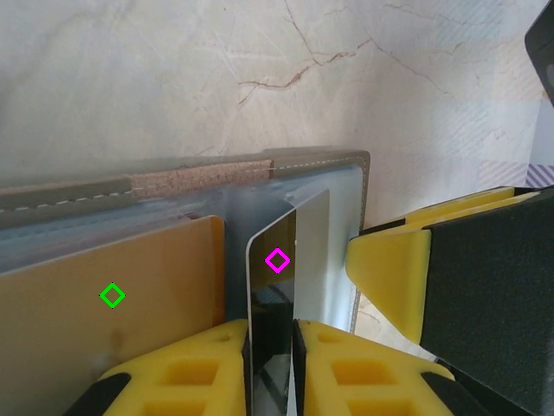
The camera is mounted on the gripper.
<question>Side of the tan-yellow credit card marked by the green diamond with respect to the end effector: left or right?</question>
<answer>left</answer>
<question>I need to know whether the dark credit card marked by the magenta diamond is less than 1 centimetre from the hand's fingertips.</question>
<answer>no</answer>
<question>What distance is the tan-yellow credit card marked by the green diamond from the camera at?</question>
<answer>6.7 centimetres</answer>
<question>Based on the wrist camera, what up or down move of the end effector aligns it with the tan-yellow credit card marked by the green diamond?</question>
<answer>2.8 centimetres up</answer>
